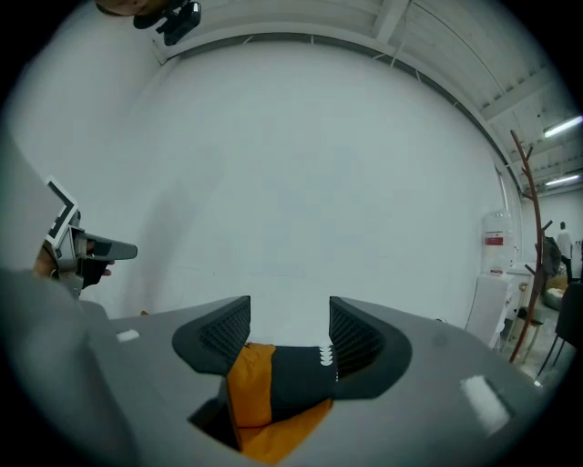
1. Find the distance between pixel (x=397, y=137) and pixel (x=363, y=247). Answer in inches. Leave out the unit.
23.6
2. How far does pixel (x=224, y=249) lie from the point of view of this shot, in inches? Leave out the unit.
18.5
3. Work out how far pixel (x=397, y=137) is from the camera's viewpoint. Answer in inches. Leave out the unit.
20.2
